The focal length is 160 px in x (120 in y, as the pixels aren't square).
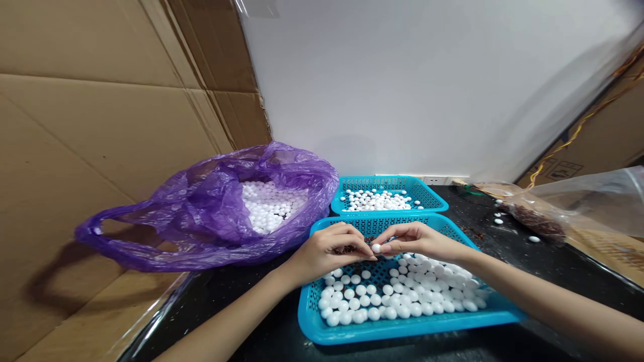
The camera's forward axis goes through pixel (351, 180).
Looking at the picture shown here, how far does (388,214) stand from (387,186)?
0.650 feet

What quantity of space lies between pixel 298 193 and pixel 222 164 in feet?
0.645

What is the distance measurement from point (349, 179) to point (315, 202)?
0.221 meters

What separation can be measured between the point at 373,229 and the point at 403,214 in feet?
0.265

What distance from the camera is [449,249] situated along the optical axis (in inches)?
8.57

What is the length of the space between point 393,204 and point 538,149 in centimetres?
54.3

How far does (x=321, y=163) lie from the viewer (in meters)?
0.390

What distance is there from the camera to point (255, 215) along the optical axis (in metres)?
0.377

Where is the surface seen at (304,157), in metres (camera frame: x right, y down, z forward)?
(-0.136, -0.087, 0.468)

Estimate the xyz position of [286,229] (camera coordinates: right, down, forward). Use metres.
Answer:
(-0.114, 0.115, 0.282)

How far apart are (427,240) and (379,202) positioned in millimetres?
214

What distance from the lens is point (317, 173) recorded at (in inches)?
14.89

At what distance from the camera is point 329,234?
0.219 m

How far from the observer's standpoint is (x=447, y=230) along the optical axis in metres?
0.328

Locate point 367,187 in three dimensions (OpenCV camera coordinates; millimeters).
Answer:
(51, 33, 531)

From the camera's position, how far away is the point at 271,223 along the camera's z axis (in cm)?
34.0

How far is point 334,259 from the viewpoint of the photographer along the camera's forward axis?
0.207 m

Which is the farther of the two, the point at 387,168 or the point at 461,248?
the point at 387,168

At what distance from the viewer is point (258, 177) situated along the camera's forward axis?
1.494 feet
